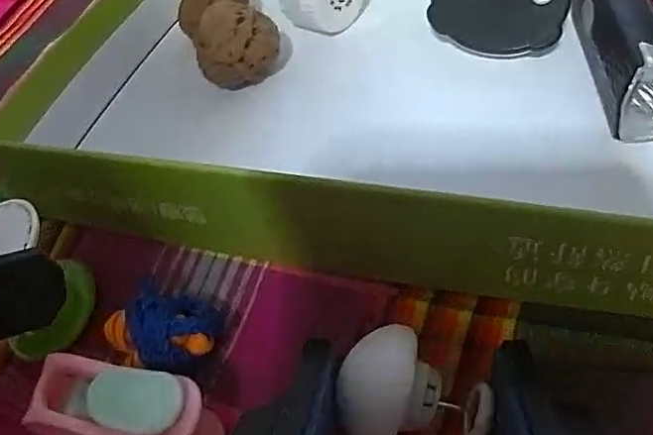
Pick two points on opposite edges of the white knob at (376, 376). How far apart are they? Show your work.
Real size ~ 1.9 cm
Edge pixels: (357, 343), (407, 429)
Size in the image = sqrt((407 - 357)**2 + (429 - 343)**2) = 99 px
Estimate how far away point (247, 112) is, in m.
0.19
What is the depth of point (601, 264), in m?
0.12
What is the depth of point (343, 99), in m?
0.19
